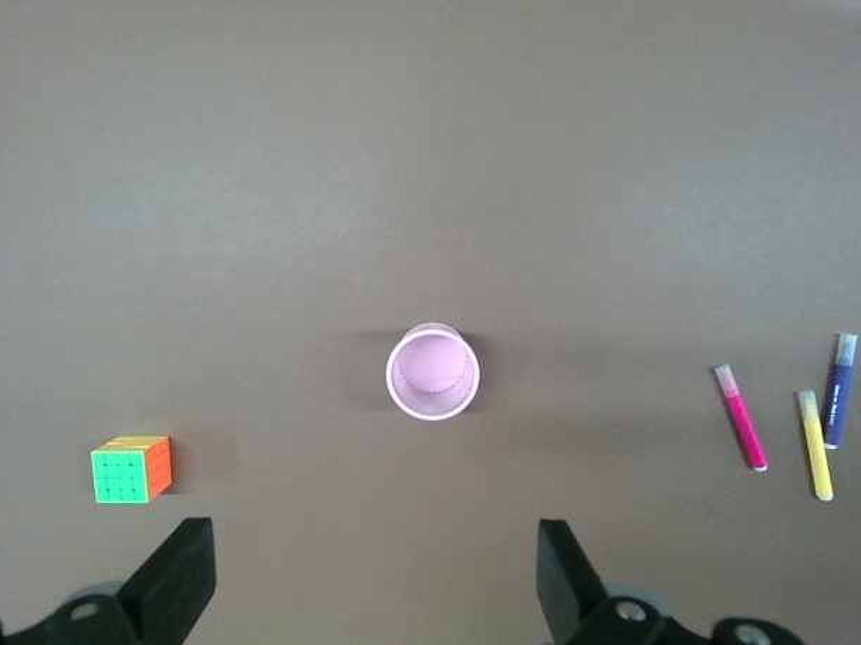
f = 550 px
Exercise: find the lateral displacement from the fingertips to the pale pink translucent plastic cup at <432, 371>. Give it in cm. A rough figure will do. -> right: 3
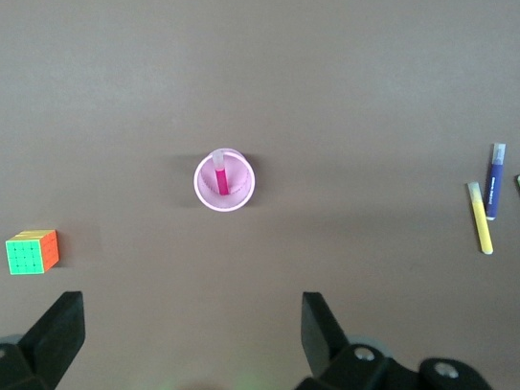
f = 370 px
Exercise: find the lateral displacement from the fingertips to the cup at <237, 199>. Give it in cm. A rough figure will do. -> right: 4
